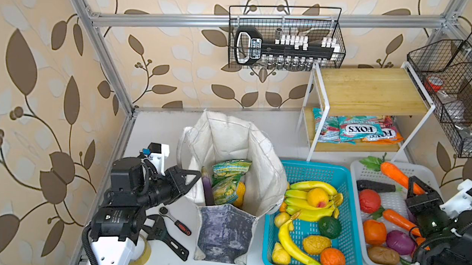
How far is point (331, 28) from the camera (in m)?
0.94
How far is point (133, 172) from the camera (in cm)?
55.6
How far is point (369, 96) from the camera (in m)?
0.81
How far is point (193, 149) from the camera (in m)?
0.80
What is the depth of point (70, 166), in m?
0.88
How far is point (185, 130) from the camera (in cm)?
76.9
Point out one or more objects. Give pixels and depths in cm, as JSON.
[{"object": "black socket tool set", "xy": [290, 51], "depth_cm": 84.3}, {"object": "white wooden two-tier shelf", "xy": [346, 110], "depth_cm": 76.2}, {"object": "single yellow banana", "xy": [283, 234], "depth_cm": 80.5}, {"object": "yellow lemon", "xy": [283, 217], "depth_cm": 86.0}, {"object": "green avocado", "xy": [329, 227], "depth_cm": 83.1}, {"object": "Fox's candy bag", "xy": [355, 129], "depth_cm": 88.2}]
